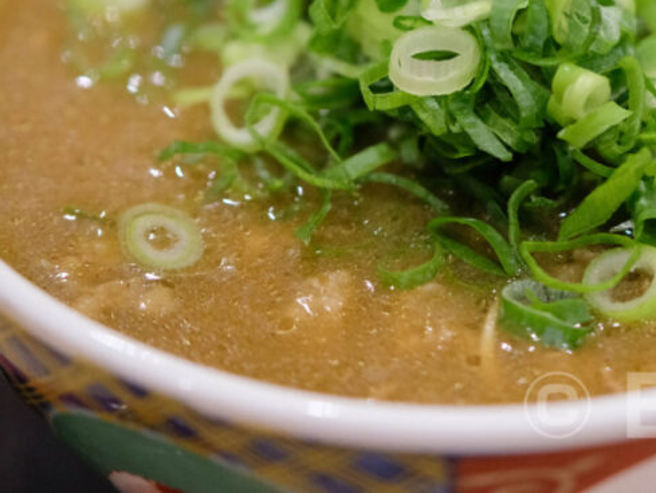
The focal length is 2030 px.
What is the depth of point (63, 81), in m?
0.274
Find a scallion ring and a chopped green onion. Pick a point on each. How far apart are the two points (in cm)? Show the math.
Scallion ring: at (648, 297), depth ≈ 24.1 cm
Chopped green onion: at (545, 315), depth ≈ 23.7 cm
Gap in the image plane ≈ 1.2 cm
Depth gap = 24.1 - 23.7 = 0.4 cm
Distance = √(gap in the image plane² + depth gap²) = √(1.2² + 0.4²) = 1.3 cm
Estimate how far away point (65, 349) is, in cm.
21.6
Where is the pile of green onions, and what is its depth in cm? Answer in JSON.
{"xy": [497, 89], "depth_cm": 24.6}
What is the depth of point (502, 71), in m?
0.244
